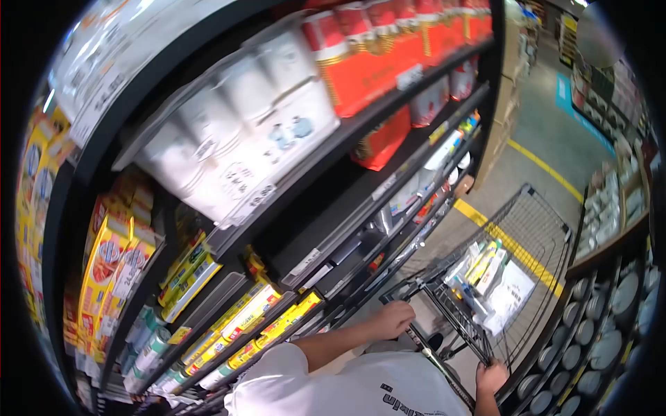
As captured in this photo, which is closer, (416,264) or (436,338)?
(436,338)

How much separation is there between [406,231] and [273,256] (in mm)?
707

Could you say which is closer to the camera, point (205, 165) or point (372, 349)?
point (205, 165)

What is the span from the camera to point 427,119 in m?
0.652

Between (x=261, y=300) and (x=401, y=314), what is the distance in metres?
0.377

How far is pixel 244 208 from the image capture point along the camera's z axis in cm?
31.1

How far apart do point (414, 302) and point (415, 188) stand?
812 mm

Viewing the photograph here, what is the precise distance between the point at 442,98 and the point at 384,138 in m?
0.366

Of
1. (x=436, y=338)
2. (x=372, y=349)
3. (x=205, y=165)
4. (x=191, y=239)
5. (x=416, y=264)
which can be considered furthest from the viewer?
(x=416, y=264)

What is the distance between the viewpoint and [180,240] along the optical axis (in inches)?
17.47

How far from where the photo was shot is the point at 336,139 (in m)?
0.353

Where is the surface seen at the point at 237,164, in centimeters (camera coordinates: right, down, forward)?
(-14.7, -7.5, 27.2)

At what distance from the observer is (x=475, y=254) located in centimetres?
81.3

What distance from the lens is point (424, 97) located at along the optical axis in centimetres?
59.1

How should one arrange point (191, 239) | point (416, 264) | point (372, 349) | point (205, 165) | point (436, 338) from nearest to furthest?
point (205, 165)
point (191, 239)
point (372, 349)
point (436, 338)
point (416, 264)

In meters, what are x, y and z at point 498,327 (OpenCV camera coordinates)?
(0.636, 0.443, 0.601)

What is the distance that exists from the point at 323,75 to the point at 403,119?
0.394m

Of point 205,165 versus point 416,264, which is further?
point 416,264

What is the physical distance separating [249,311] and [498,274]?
1041 millimetres

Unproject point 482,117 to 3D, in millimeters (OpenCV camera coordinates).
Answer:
(754, -534, 856)

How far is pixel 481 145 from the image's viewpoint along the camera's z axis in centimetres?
104.9

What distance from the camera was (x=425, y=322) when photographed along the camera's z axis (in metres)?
1.247

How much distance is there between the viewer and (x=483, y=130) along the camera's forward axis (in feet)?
3.088
